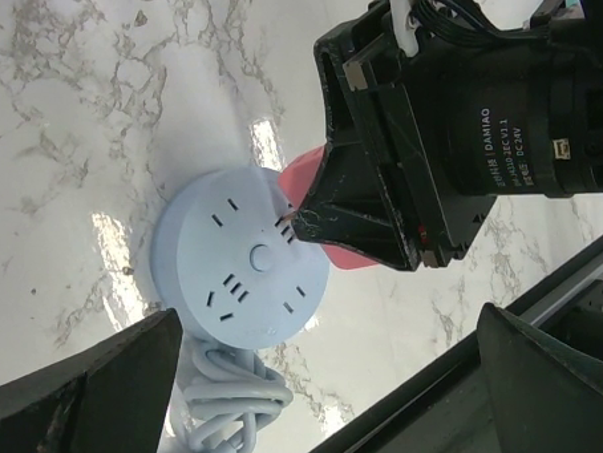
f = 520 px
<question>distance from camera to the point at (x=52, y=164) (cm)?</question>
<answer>~25.1 cm</answer>
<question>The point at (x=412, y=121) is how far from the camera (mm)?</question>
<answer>~170 mm</answer>
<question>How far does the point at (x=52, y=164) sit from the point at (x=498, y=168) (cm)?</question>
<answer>~19.9 cm</answer>
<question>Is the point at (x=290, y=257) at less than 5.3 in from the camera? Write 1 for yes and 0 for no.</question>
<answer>0</answer>
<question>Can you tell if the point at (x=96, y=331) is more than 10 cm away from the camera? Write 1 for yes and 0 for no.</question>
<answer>1</answer>
